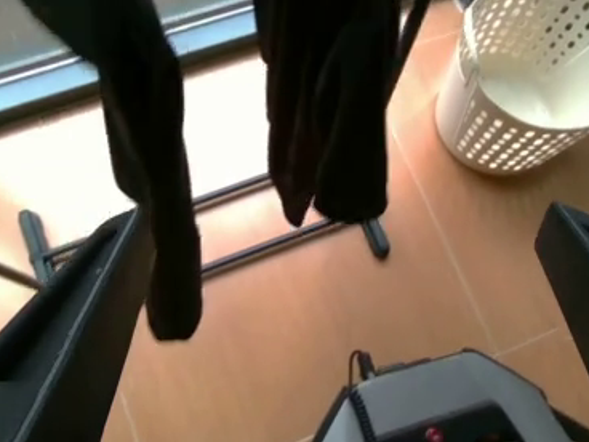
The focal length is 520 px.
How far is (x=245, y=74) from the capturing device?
1.396m

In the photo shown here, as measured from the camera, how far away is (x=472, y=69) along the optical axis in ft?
3.234

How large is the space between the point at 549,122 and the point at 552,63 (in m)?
0.147

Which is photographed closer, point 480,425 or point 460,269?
point 480,425

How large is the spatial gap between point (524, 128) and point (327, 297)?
557mm

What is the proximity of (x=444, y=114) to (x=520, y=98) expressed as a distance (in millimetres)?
254

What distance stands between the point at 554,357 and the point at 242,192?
847mm

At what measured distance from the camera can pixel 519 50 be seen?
1307mm

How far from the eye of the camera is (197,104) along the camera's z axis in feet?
4.464

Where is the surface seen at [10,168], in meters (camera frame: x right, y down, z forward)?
(-0.695, -0.127, 1.290)

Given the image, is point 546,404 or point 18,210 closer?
point 546,404

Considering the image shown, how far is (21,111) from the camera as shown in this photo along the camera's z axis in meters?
1.296

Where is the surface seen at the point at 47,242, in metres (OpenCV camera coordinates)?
(-0.578, 0.051, 1.225)

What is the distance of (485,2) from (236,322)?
897 millimetres

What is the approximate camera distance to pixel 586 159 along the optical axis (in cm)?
134.3

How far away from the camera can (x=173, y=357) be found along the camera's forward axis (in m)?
1.161

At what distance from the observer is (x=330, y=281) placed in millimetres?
1224

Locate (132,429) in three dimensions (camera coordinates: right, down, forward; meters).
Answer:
(-0.352, 0.455, 1.112)

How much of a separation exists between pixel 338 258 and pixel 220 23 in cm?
69.0

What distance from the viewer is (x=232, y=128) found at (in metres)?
1.342

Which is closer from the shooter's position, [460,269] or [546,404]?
[546,404]
